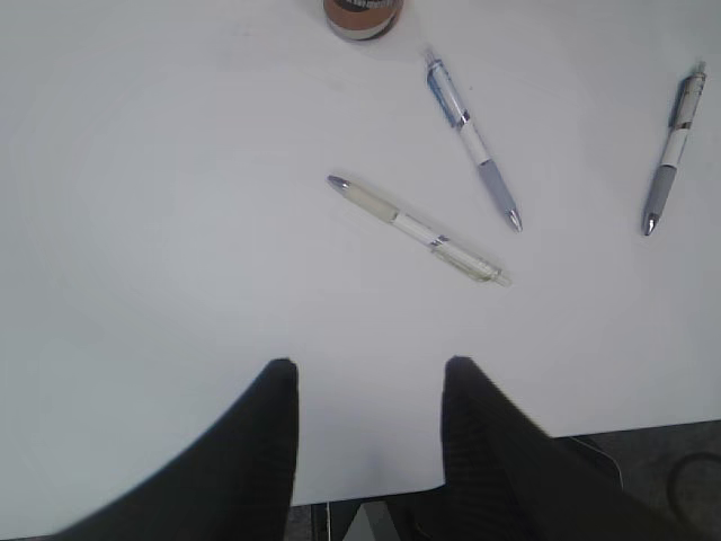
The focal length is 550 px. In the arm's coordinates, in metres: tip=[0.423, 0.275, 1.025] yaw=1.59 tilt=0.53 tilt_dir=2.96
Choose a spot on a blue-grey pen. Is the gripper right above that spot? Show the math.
Blue-grey pen: at (439, 79)
Where the gripper would land: (320, 356)
Gap right in the image: about 0.081 m
Gap up in the image: about 0.197 m
Image right, in the arm's axes = (cos(yaw), sin(yaw)) = (cos(1.59), sin(1.59)) = (-0.019, 1.000)
Image up, in the arm's axes = (-sin(yaw), cos(yaw)) = (-1.000, -0.019)
Move = gap right * image right + gap up * image up = 0.081 * (-0.019, 1.000) + 0.197 * (-1.000, -0.019) = (-0.199, 0.077) m
Target = tip + move = (0.423, 0.275) + (-0.199, 0.077) = (0.224, 0.352) m
Length of the move = sqrt((-0.199)^2 + 0.077^2) = 0.213 m
Lined up (within 0.02 m)? 0.213 >= 0.02, so no
